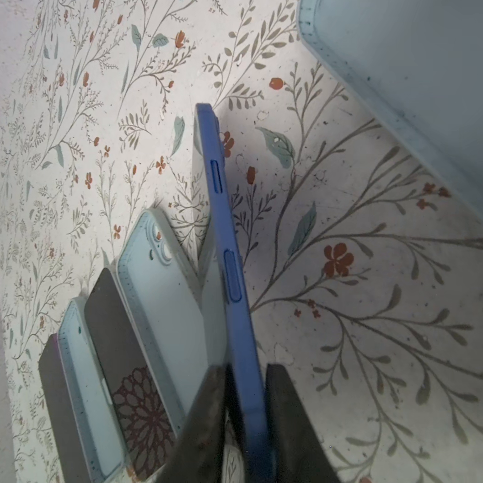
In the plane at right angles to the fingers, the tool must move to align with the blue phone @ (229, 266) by 0.004 m left and 0.028 m up.
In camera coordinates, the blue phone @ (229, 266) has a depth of 0.097 m.
